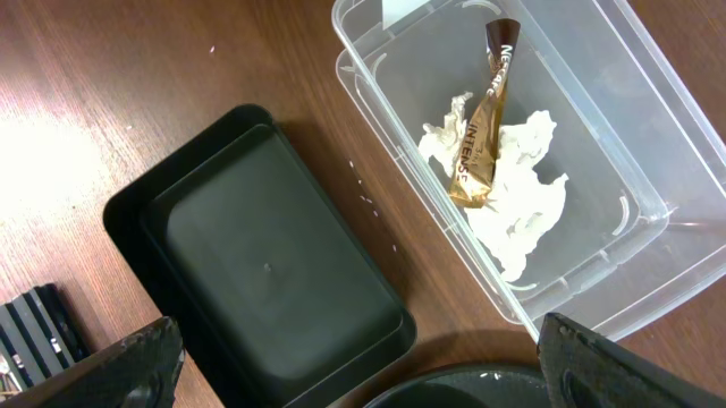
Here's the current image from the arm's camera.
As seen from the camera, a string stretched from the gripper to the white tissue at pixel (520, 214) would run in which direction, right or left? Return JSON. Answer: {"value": "right"}
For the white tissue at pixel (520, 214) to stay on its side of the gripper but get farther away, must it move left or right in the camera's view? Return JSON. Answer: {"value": "right"}
